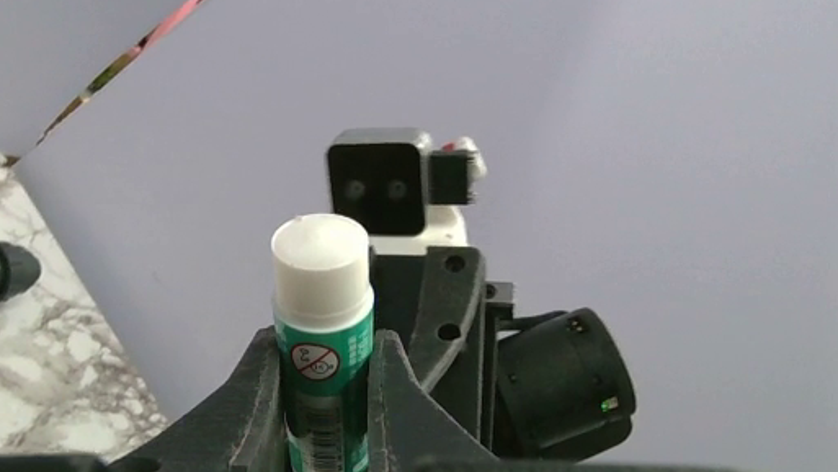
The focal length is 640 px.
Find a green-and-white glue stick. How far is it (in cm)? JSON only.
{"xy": [320, 252], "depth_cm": 11.2}
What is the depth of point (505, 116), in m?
0.749
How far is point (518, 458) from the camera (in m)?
0.300
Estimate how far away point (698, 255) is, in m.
0.706
